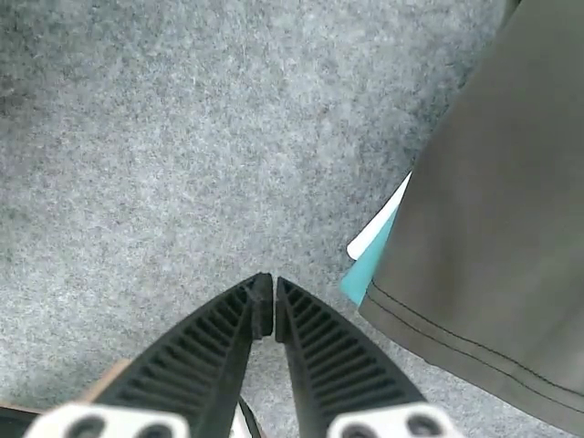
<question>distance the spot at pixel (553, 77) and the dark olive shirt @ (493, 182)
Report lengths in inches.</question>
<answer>1.9 inches</answer>
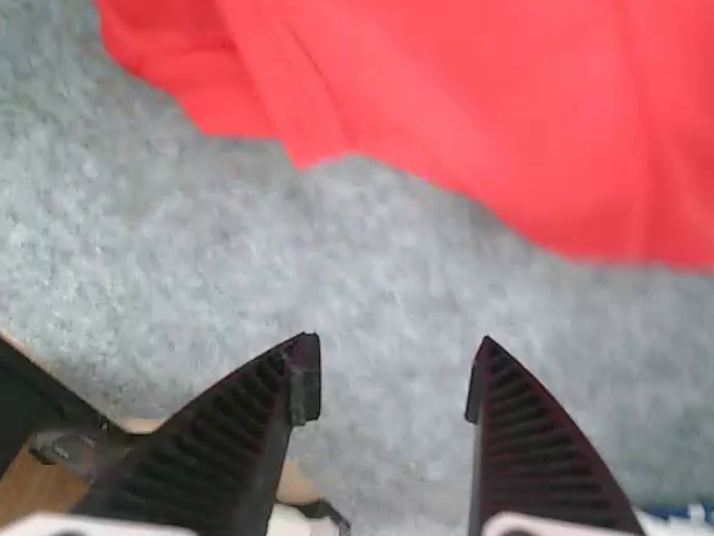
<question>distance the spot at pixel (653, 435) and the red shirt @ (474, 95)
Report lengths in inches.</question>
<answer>6.1 inches</answer>
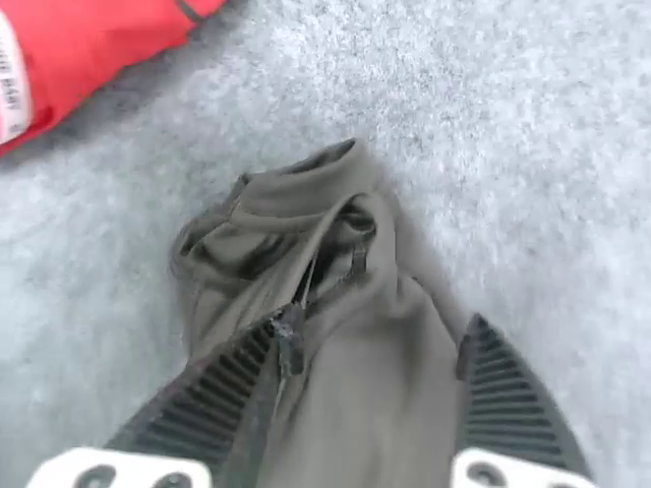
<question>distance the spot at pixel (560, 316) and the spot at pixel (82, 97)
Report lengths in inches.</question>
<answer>9.4 inches</answer>
